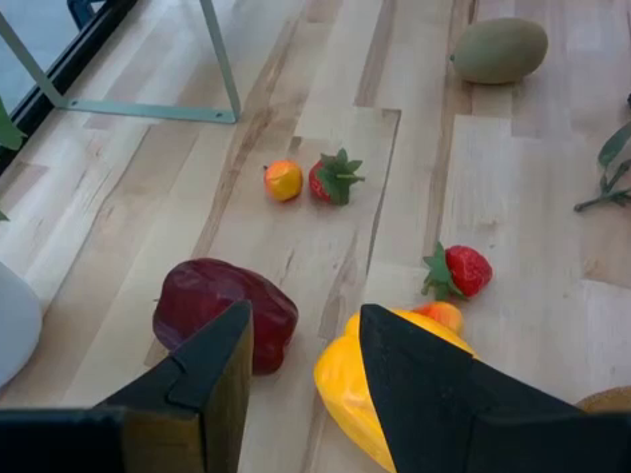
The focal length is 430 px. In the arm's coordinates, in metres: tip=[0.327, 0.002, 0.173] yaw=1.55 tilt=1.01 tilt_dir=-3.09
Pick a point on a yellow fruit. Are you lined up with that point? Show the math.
Yellow fruit: pixel (346, 380)
Going straight down, the gripper lands at: (321, 458)
Offset right in the picture ≈ 0.016 m
Offset up in the picture ≈ 0.021 m
Picture right, in the arm's axes = (cos(yaw), sin(yaw)) = (cos(1.55), sin(1.55)) = (0.021, 1.000)
Picture up, in the arm's axes = (-sin(yaw), cos(yaw)) = (-1.000, 0.021)
Move = offset right × picture right + offset up × picture up = 0.016 × (0.021, 1.000) + 0.021 × (-1.000, 0.021) = (-0.021, 0.016) m
New position = tip + move = (0.327, 0.002) + (-0.021, 0.016) = (0.306, 0.018) m
Length of the move = √((-0.021)² + 0.016²) = 0.026 m
Lined up (within 0.02 m)? 0.026 ≥ 0.02, so no
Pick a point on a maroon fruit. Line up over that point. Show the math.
Maroon fruit: pixel (198, 297)
Going straight down, the gripper lands at: (321, 458)
Offset right in the picture ≈ -0.061 m
Offset up in the picture ≈ 0.072 m
Picture right, in the arm's axes = (cos(yaw), sin(yaw)) = (cos(1.55), sin(1.55)) = (0.021, 1.000)
Picture up, in the arm's axes = (-sin(yaw), cos(yaw)) = (-1.000, 0.021)
Move = offset right × picture right + offset up × picture up = -0.061 × (0.021, 1.000) + 0.072 × (-1.000, 0.021) = (-0.073, -0.059) m
New position = tip + move = (0.327, 0.002) + (-0.073, -0.059) = (0.254, -0.057) m
Length of the move = √((-0.073)² + (-0.059)²) = 0.094 m
Already lined up (within 0.02 m)? 0.094 ≥ 0.02, so no
